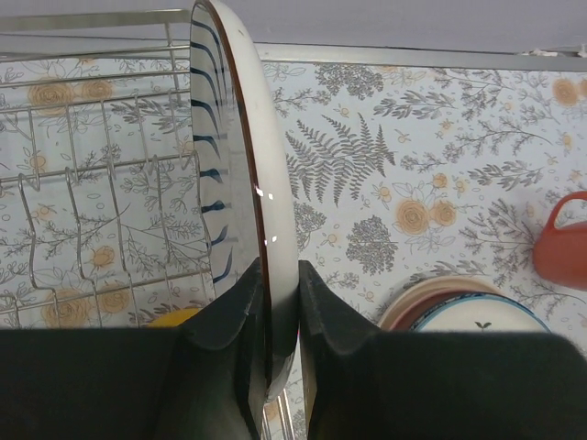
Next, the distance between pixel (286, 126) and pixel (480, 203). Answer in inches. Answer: Somewhere around 9.6 in.
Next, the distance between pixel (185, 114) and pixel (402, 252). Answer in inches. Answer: Somewhere around 10.7 in.
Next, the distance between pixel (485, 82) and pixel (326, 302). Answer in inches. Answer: Somewhere around 18.4 in.
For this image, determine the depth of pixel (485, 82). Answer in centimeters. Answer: 44.6 cm or so.
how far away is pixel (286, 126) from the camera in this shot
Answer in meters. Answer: Close to 0.385 m.
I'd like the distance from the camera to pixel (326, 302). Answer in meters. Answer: Approximately 0.095 m.
